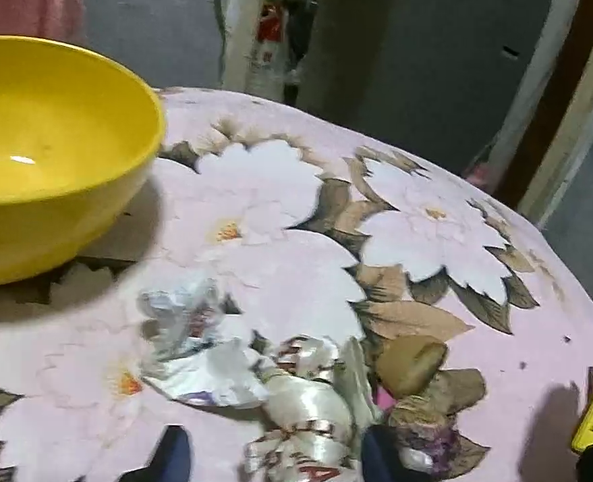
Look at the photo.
the spot at <519, 221> camera range (cm):
31.5
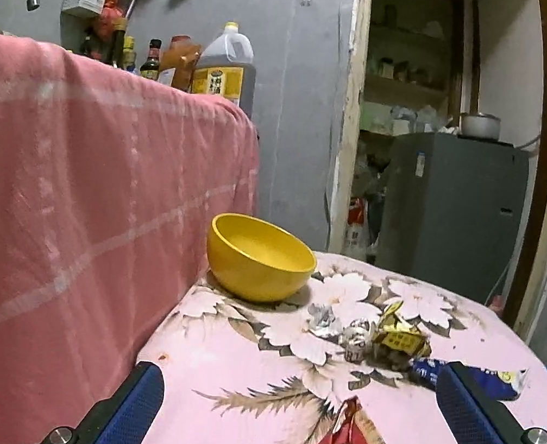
the spot at <284, 186> camera range (cm):
85.6
